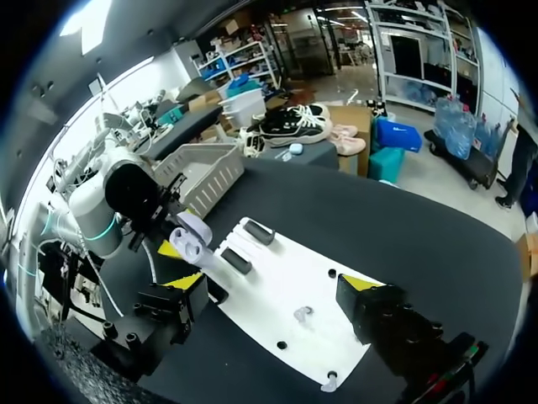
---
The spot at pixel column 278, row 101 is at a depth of 2.13 m.
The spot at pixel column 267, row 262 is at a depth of 0.27 m.
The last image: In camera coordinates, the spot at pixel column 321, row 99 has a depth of 2.55 m.
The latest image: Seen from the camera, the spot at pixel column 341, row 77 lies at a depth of 3.31 m.
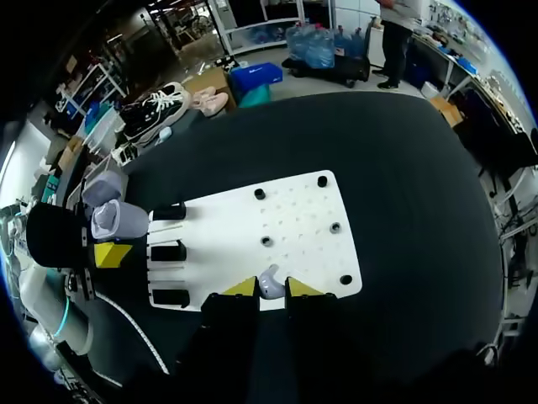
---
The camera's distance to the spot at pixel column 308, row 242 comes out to 0.20 m.
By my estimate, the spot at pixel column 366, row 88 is 1.33 m from the camera.
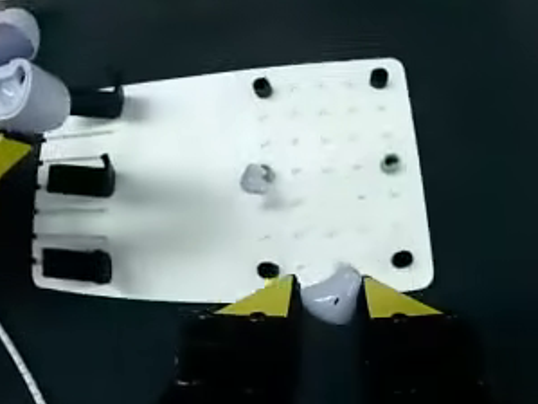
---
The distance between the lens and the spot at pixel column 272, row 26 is 0.28 m.
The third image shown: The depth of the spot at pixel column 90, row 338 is 0.26 m.
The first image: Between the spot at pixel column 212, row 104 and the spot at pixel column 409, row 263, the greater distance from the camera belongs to the spot at pixel column 212, row 104.
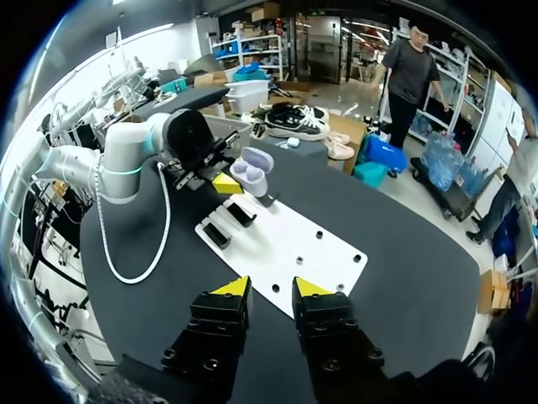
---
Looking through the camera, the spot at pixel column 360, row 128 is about 1.08 m away.
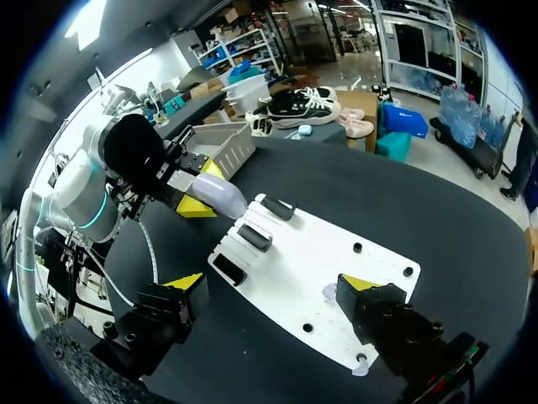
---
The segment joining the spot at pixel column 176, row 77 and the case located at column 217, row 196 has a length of 4.95 m.
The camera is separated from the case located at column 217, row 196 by 0.14 m.
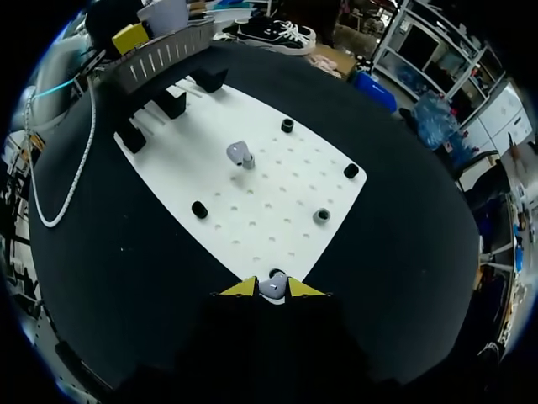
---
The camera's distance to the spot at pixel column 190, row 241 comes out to 0.14 m.
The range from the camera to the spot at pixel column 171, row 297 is 0.13 m.
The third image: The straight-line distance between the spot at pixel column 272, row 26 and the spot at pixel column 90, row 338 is 0.28 m.
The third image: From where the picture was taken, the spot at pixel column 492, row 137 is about 0.23 m away.
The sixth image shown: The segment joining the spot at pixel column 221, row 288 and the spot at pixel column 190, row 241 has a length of 0.05 m.
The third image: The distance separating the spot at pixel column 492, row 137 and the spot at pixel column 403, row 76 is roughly 0.08 m.
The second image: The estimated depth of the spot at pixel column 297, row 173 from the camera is 0.24 m.
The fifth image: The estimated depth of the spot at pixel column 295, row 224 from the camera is 0.27 m.
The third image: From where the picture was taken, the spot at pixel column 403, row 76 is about 0.24 m away.
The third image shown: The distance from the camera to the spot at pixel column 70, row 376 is 0.26 m.
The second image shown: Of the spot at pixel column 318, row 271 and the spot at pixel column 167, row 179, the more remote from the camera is the spot at pixel column 167, row 179.
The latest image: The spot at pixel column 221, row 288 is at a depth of 0.13 m.
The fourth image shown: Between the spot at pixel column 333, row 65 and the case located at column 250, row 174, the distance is 5.44 m.
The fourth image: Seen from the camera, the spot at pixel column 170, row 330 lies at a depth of 0.22 m.
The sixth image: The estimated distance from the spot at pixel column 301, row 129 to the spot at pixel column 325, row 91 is 0.12 m.
